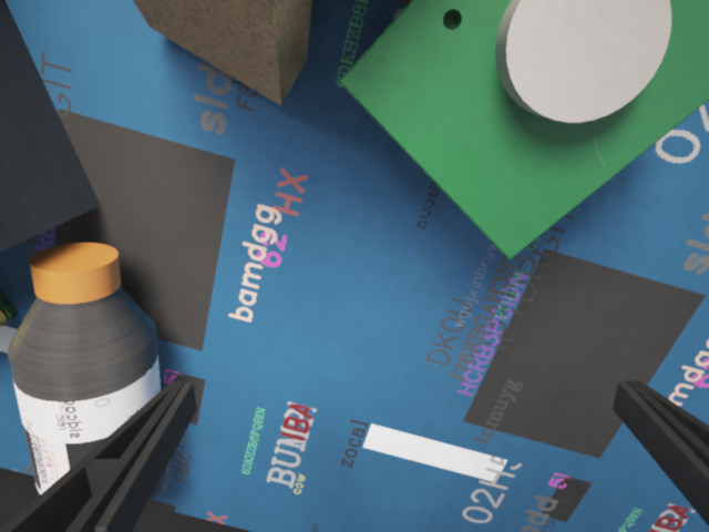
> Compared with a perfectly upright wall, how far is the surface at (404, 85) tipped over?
90 deg
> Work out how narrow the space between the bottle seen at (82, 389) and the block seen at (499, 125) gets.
4 in
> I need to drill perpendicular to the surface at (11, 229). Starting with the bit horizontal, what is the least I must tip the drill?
0 deg
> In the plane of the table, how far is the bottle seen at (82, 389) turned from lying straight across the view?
84 deg
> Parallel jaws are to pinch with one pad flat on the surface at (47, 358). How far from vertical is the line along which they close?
31 deg
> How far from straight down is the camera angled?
23 deg
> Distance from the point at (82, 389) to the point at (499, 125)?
7 in
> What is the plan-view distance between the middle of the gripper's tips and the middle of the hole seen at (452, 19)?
3 in
